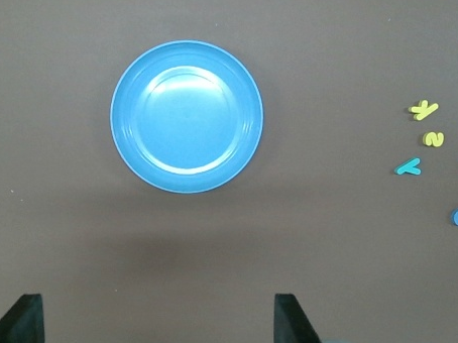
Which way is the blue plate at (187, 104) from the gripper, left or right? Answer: Right
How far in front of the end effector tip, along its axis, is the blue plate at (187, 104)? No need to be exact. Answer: Approximately 37cm
